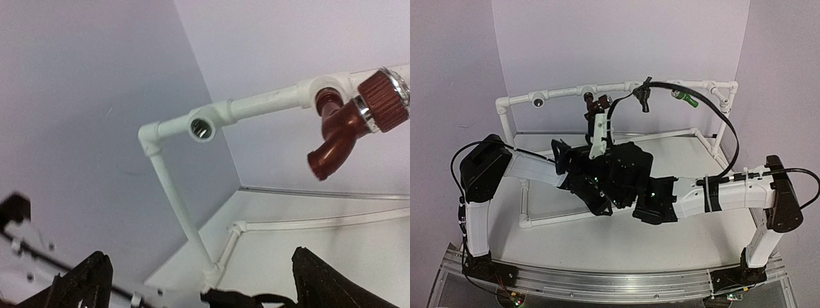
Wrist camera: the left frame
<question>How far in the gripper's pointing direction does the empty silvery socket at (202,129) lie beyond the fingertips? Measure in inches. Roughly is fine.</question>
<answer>8 inches or so.</answer>
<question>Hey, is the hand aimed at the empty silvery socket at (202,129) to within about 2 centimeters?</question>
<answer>Yes.</answer>
